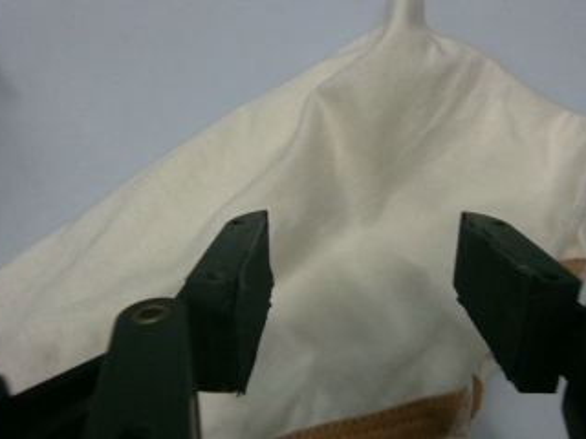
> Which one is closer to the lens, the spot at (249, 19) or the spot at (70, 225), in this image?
spot at (70, 225)
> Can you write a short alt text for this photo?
A cream cloth with brown trim lies on a pale surface beneath two dark gripper fingers.
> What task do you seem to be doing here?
Handling a piece of fabric, perhaps folding or spreading it.
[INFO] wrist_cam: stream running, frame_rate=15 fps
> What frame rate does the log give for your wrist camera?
15 fps
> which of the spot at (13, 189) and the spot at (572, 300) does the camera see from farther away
spot at (13, 189)
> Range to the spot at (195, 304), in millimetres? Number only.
70
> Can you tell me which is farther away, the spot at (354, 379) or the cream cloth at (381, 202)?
cream cloth at (381, 202)
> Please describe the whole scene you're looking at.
A wrinkled piece of cream fabric with brown trim is spread over a plain, pale grey-blue surface. Your two dark gripper fingers are open above it, and part of the fabric rises to a narrow peak at the top edge of the view.
